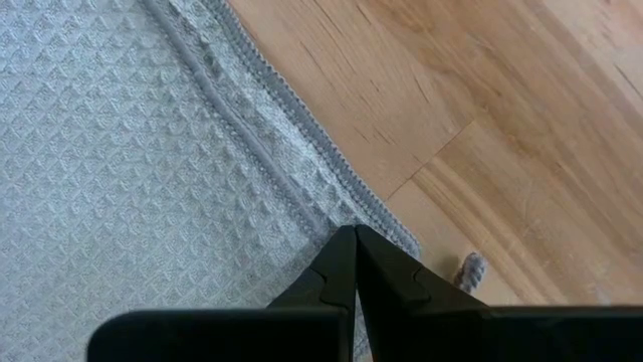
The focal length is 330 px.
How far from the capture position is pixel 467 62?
0.096 metres

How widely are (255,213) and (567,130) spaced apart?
97 millimetres

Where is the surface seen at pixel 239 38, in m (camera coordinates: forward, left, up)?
(0.100, 0.027, 0.044)

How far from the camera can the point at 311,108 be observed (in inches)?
4.09

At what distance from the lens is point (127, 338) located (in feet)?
0.117

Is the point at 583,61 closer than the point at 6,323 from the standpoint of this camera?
Yes

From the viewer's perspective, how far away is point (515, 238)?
10.4 centimetres

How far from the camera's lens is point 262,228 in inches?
4.18

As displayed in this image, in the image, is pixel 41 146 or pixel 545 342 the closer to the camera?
pixel 545 342

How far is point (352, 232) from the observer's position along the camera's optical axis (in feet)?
0.323

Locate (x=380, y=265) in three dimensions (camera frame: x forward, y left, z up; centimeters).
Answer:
(7.6, -1.2, -1.9)

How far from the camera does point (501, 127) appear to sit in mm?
98

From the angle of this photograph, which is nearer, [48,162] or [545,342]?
[545,342]

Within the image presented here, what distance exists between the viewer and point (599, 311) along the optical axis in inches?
1.40

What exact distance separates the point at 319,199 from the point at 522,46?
7.4 cm

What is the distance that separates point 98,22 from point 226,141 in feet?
0.177

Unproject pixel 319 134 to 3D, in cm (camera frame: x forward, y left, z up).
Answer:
(10.2, 0.2, 1.5)

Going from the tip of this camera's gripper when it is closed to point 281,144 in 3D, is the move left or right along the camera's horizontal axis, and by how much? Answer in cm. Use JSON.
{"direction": "left", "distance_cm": 2.4}

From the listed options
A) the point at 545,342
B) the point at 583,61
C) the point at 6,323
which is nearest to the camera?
the point at 545,342

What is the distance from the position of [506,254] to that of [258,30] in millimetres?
106

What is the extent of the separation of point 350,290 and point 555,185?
76 mm

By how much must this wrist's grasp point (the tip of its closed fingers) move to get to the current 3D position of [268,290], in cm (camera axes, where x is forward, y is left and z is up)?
(0.1, 3.0, -1.7)

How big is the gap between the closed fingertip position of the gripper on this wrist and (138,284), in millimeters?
79

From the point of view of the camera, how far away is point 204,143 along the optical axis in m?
0.103

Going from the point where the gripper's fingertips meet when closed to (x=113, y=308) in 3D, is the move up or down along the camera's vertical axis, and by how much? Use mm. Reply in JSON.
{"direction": "down", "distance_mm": 27}

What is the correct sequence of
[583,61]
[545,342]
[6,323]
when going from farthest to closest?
[6,323]
[583,61]
[545,342]

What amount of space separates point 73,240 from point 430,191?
12.4 centimetres
